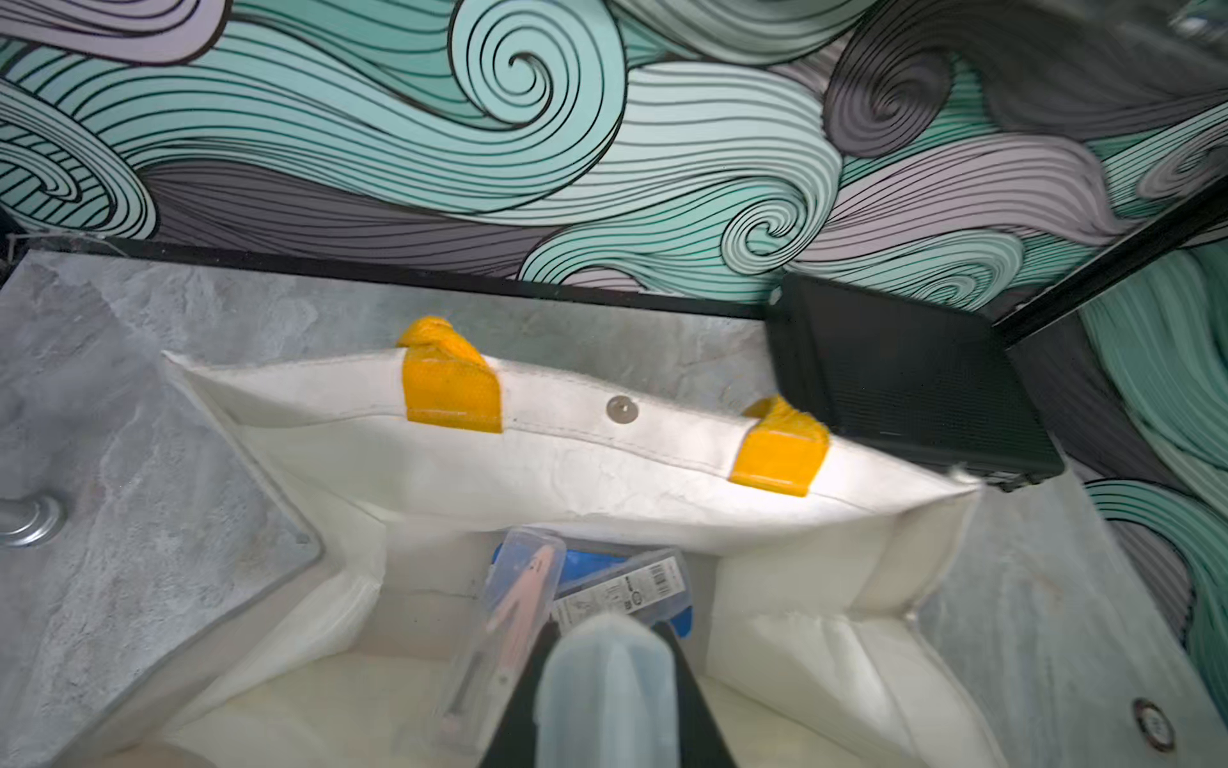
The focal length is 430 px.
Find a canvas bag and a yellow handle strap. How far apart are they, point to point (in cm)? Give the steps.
Canvas bag: at (424, 443), depth ≈ 18.7 cm
Yellow handle strap: at (449, 382), depth ≈ 17.2 cm
Difference in the image plane ≈ 3.0 cm
Depth difference = 18.7 - 17.2 = 1.5 cm
Distance = sqrt(difference in the image plane^2 + depth difference^2) = sqrt(3.0^2 + 1.5^2) = 3.4 cm
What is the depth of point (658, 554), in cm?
32.4
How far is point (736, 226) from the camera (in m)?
0.471
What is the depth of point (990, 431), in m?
0.453
